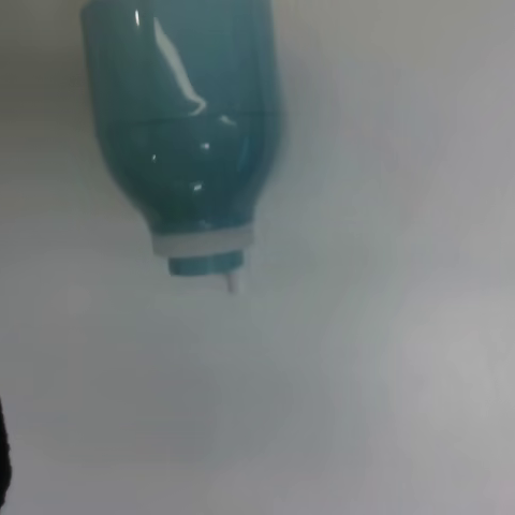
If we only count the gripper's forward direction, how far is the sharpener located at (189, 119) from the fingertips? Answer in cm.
9.2 cm.
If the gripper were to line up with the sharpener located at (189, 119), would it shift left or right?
Left.
